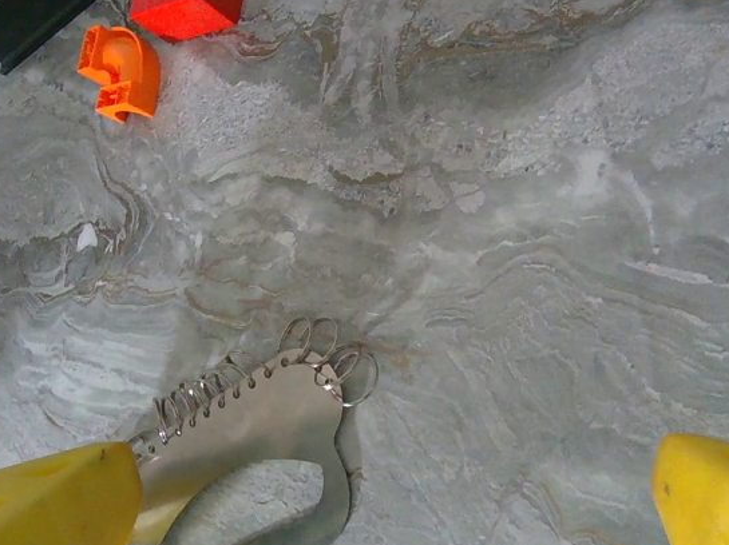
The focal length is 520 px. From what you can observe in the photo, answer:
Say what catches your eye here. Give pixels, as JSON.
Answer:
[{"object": "keyring", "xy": [262, 446]}]

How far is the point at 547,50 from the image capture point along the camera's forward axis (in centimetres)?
19.8

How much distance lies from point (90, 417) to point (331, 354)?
0.553 ft

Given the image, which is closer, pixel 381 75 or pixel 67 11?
pixel 381 75

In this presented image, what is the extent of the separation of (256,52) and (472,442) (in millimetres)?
231

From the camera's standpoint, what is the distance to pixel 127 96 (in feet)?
1.027

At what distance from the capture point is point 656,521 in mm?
152

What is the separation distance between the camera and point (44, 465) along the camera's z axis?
8.5 centimetres

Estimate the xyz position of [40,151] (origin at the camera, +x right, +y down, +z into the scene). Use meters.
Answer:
(-0.239, -0.090, 0.394)

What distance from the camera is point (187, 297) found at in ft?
0.918

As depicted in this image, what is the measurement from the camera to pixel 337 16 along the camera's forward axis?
0.261 m

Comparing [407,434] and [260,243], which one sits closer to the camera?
[407,434]

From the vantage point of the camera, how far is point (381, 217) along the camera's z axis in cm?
22.4

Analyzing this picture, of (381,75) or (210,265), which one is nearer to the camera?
(381,75)

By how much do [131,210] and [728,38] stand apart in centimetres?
30.7

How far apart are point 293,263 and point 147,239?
0.111 metres

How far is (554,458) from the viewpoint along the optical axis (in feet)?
0.561

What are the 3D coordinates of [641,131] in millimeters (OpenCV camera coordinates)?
(96, -49, 175)
